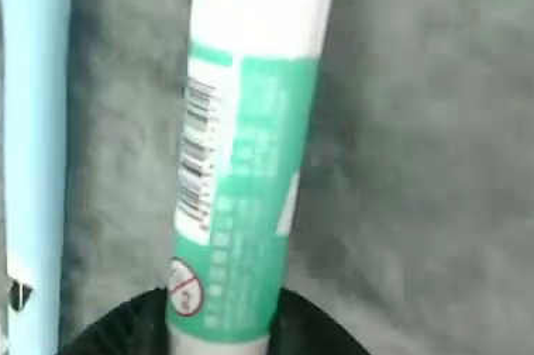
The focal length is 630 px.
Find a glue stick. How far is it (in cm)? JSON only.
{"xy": [236, 178], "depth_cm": 10.0}
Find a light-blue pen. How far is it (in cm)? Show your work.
Position in the image: (33, 113)
Opposite edges: (4, 142), (67, 144)
Apparent size = √((67 - 4)² + (144 - 142)²) = 63 px
Real size ≈ 1.2 cm
Depth = focal length × real size / apparent size = 630 × 1.2 / 63 = 12.0 cm
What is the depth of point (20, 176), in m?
0.120
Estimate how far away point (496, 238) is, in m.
0.133
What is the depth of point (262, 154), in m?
0.099
